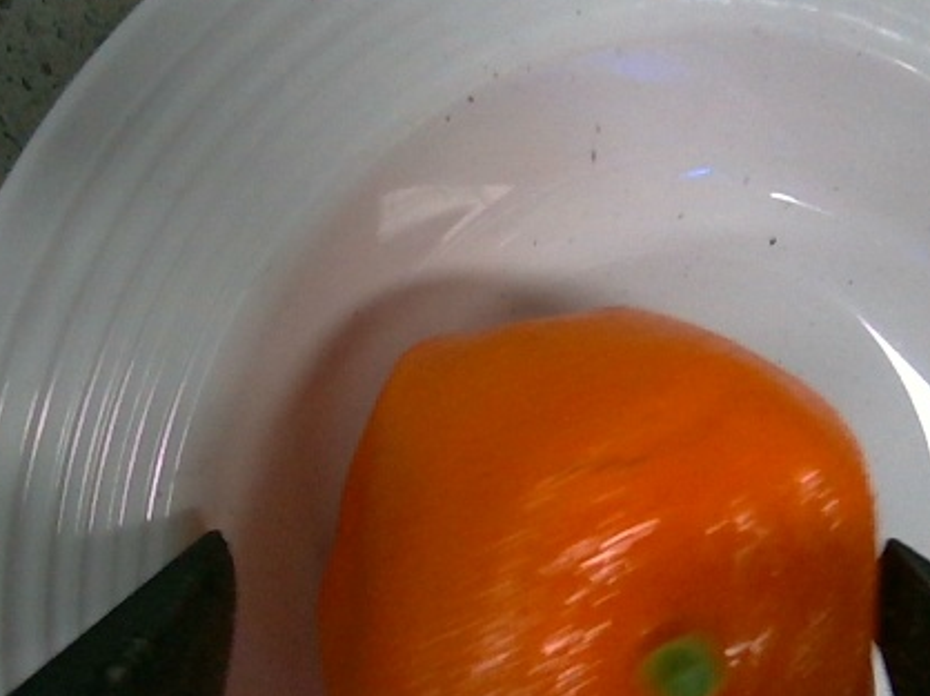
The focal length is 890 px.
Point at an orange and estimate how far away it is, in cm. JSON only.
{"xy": [595, 610], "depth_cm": 8.3}
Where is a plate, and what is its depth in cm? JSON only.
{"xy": [837, 114], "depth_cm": 13.8}
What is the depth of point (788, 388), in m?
0.099
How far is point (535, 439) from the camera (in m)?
0.087
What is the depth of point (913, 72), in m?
0.136
